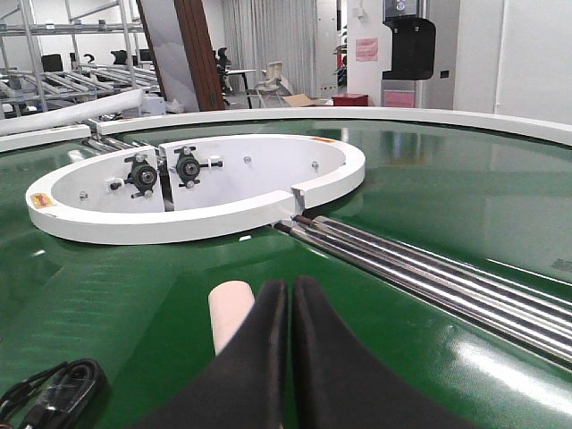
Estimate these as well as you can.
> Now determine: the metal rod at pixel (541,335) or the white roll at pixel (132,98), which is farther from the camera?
The white roll is the more distant one.
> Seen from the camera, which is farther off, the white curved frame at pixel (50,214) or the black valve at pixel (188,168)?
I think the black valve.
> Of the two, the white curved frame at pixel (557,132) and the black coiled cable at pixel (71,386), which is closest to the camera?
The black coiled cable is closer.
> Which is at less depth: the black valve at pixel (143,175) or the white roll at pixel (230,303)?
The white roll is nearer.
